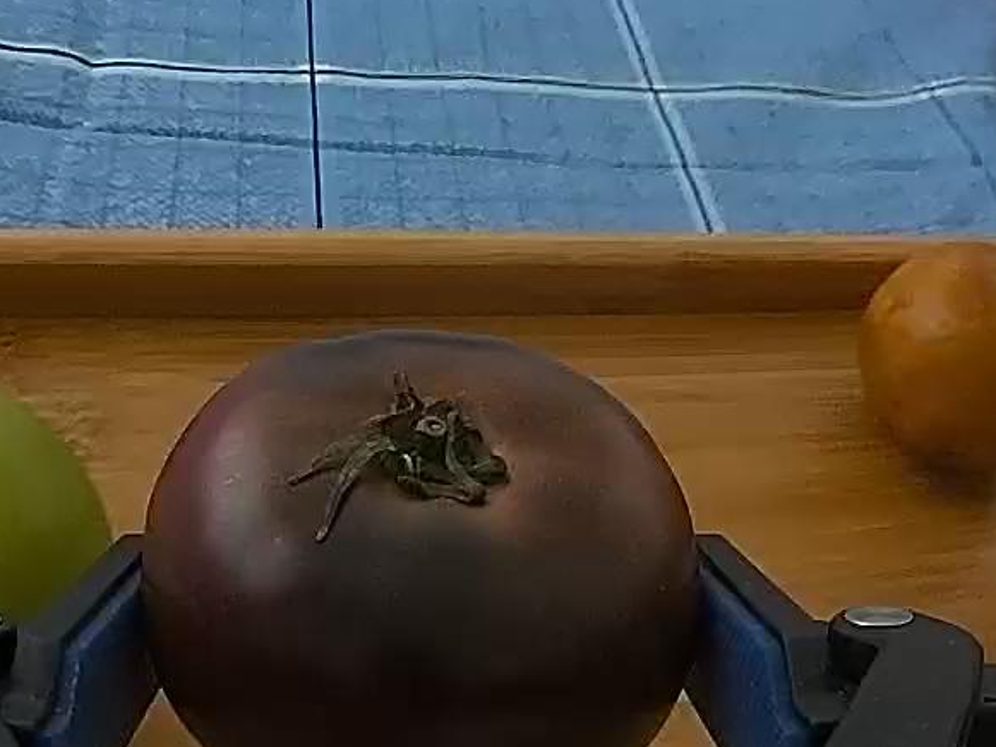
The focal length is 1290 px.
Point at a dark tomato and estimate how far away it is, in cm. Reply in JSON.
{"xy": [420, 591], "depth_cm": 11.5}
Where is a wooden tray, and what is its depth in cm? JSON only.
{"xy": [751, 425], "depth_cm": 27.8}
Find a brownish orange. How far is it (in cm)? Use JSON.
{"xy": [972, 360], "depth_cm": 25.6}
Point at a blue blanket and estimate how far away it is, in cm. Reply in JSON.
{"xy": [95, 26], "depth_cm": 36.9}
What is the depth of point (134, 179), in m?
0.324
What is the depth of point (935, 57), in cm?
44.7
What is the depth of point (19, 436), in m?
0.181
